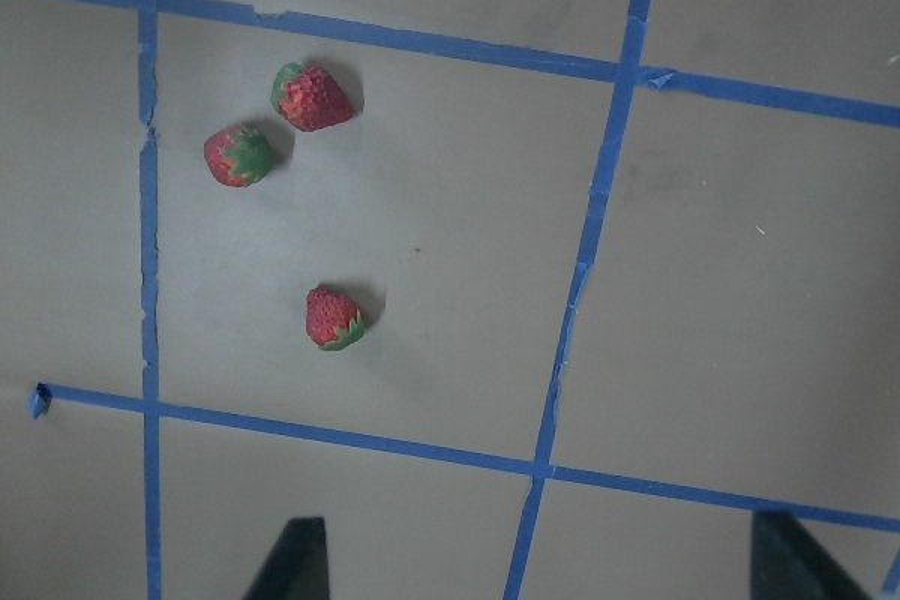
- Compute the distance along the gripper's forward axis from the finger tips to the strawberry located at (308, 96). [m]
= 0.185
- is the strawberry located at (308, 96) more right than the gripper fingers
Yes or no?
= No
